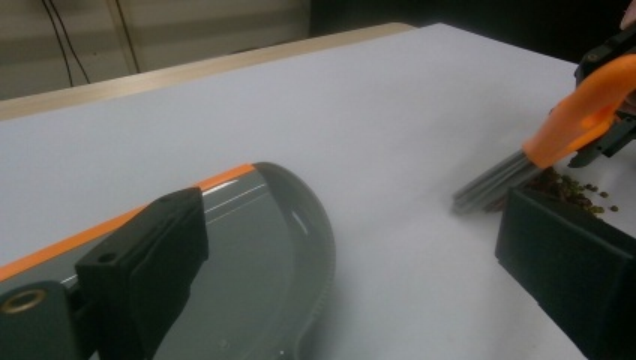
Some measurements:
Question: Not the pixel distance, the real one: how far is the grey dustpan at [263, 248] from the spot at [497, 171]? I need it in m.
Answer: 0.167 m

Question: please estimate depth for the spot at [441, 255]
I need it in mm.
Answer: 210 mm

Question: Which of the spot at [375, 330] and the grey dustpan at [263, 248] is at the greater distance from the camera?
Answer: The grey dustpan at [263, 248]

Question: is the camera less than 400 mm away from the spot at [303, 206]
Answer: Yes

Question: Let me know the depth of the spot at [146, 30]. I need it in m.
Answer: 1.273 m

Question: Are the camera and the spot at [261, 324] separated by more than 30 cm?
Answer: No

